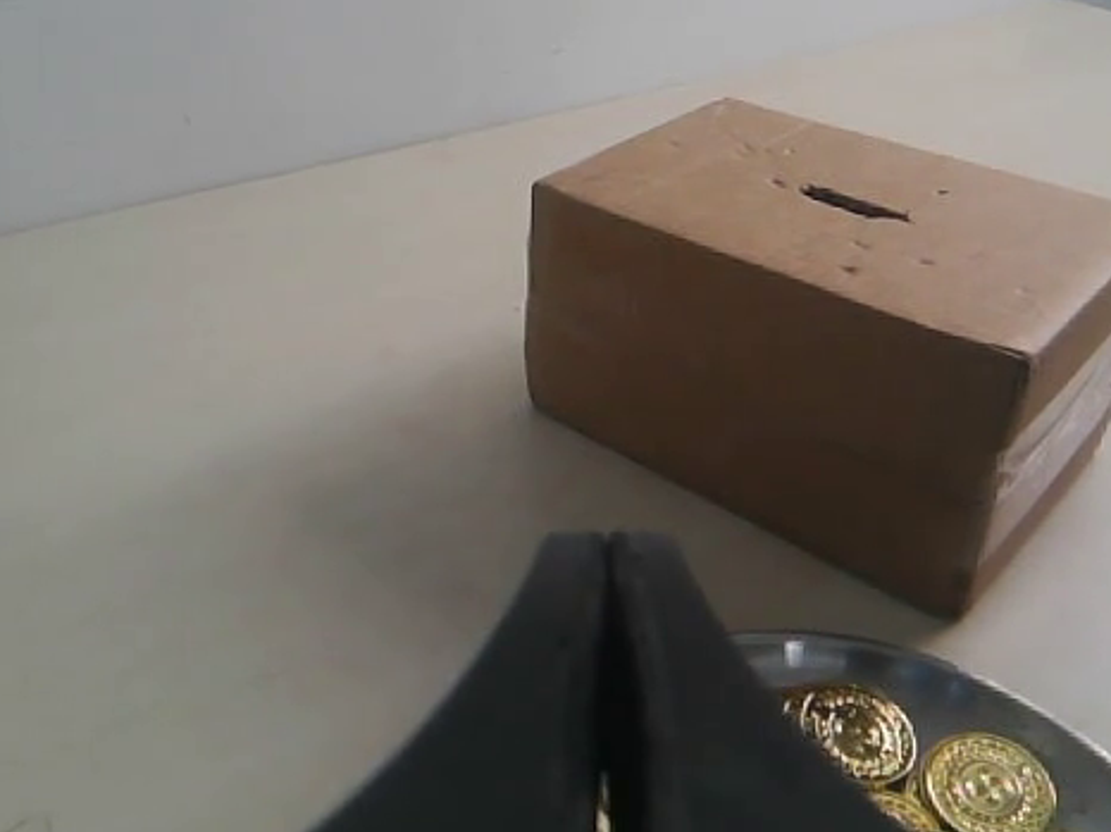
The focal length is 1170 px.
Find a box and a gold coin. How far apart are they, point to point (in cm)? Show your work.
Box: pixel (861, 337), depth: about 37.1 cm
Gold coin: pixel (988, 787), depth: about 33.1 cm
Difference in the image plane: about 12.8 cm
Depth difference = 37.1 - 33.1 = 4.0 cm
Straight-line distance = sqrt(difference in the image plane^2 + depth difference^2) = sqrt(12.8^2 + 4.0^2) = 13.4 cm
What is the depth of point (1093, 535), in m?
0.432
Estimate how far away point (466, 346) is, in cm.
54.1
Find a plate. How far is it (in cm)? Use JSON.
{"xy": [1105, 806], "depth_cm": 32.4}
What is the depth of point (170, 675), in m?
0.370
